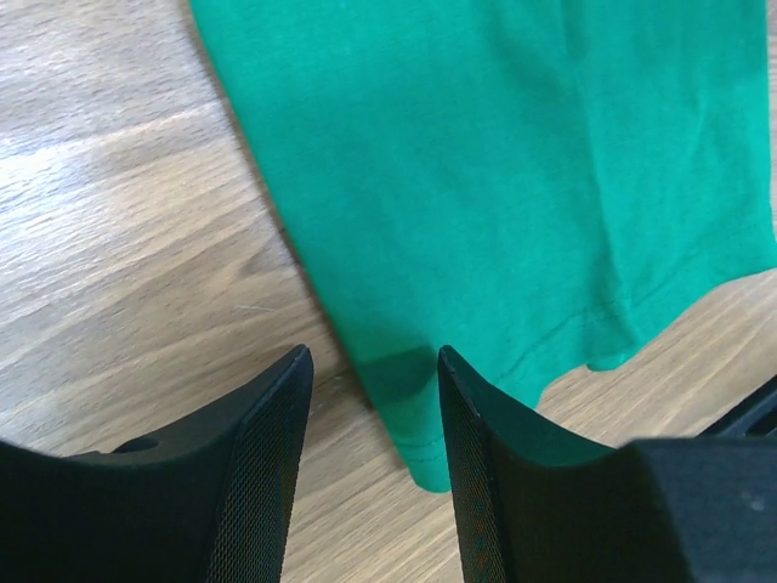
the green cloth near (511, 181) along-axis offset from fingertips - 5.5 cm
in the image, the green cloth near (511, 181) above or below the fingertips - Above
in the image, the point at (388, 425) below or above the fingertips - Below
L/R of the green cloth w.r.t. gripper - Right
